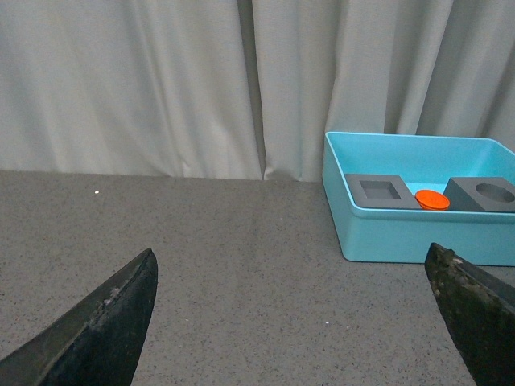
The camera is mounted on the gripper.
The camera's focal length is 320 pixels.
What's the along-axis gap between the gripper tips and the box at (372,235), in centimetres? 26.5
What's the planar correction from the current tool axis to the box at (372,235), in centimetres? right by 14.5, down by 19.0
